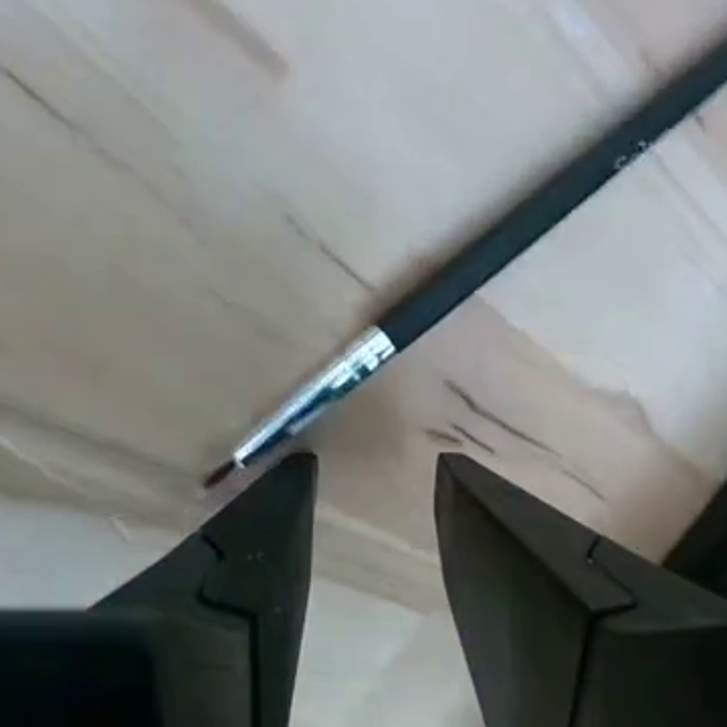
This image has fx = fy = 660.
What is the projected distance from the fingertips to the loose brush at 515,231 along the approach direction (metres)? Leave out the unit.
0.008
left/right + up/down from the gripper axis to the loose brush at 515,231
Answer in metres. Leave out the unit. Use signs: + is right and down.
[+0.021, -0.040]
